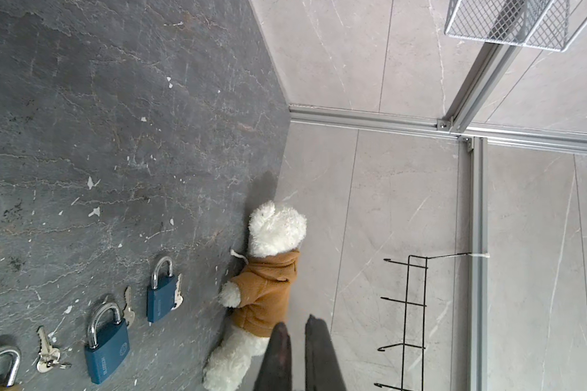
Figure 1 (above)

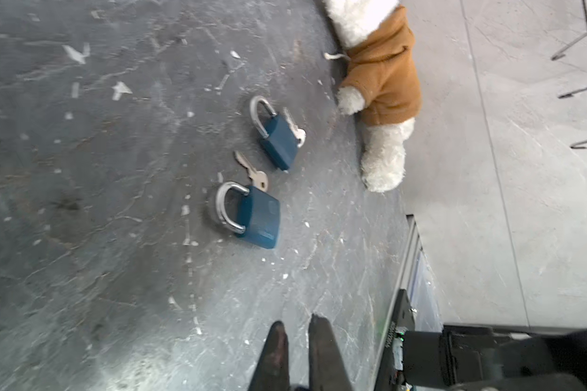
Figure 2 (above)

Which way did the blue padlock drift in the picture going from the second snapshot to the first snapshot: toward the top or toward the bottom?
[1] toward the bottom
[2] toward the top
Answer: 1
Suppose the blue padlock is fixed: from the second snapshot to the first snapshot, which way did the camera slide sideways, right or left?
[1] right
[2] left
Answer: 1
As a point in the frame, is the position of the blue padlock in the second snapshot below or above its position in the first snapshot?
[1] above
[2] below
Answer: 1
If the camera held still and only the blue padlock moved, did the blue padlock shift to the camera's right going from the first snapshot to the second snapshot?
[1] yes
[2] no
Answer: 1
